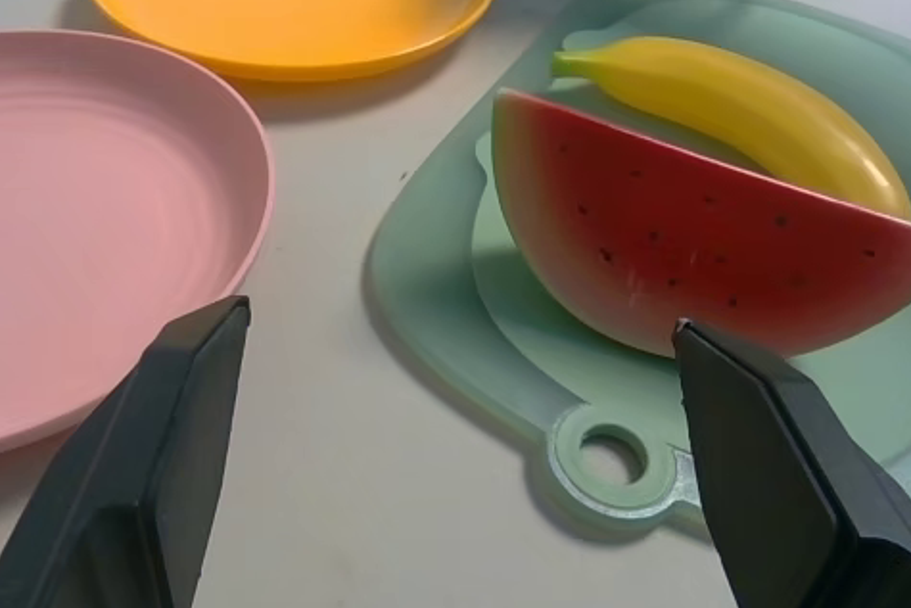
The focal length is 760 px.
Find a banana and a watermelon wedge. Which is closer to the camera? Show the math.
Banana: at (712, 91), depth ≈ 31.5 cm
Watermelon wedge: at (649, 234), depth ≈ 20.9 cm
Comparison: 20.9 < 31.5
Answer: watermelon wedge
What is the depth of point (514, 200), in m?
0.216
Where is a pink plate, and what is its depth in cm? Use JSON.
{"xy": [12, 202], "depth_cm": 26.2}
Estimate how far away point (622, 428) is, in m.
0.209
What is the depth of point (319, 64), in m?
0.311
